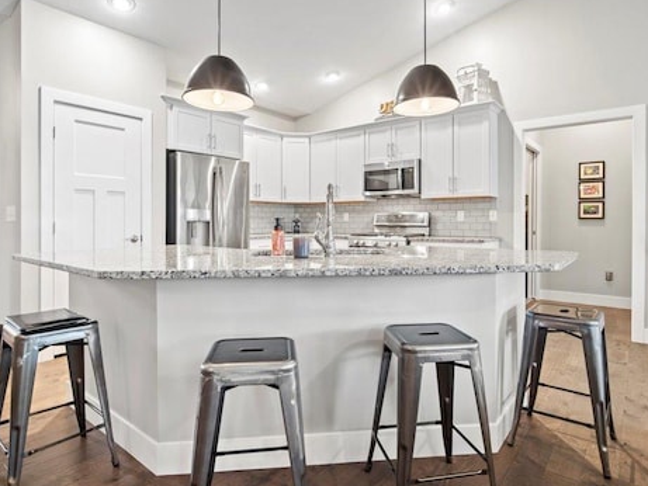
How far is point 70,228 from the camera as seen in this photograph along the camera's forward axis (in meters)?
3.55

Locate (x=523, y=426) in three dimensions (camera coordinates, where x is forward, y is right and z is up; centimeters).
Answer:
(228, 105, -96)

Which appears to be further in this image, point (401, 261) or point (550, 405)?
point (550, 405)

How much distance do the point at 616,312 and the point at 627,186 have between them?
5.16 ft

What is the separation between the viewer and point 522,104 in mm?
4467

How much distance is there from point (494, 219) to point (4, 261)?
466 cm

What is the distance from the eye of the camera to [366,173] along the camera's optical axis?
17.6ft

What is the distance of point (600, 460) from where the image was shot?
1868 mm

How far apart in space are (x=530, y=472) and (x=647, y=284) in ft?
9.56

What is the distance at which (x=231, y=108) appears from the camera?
2.62 m

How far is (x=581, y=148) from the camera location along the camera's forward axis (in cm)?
568

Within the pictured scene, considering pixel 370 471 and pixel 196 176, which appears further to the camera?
pixel 196 176

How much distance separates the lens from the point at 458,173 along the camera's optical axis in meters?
4.62

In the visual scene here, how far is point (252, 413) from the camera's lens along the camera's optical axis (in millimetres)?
1882

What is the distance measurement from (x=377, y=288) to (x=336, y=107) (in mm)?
4658

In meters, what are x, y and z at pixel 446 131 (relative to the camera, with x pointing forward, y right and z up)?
(4.69, 1.34, 1.22)

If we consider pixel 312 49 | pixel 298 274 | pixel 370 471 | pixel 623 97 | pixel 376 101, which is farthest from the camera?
pixel 376 101

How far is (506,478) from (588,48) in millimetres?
4011

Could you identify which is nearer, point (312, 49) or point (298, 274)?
point (298, 274)

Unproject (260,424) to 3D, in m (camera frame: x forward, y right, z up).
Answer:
(1.89, -0.27, -0.79)

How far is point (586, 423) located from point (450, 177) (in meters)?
2.97

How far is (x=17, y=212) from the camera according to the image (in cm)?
339

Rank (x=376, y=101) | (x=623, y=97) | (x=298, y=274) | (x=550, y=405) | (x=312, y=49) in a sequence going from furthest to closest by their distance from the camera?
(x=376, y=101) > (x=312, y=49) > (x=623, y=97) > (x=550, y=405) > (x=298, y=274)
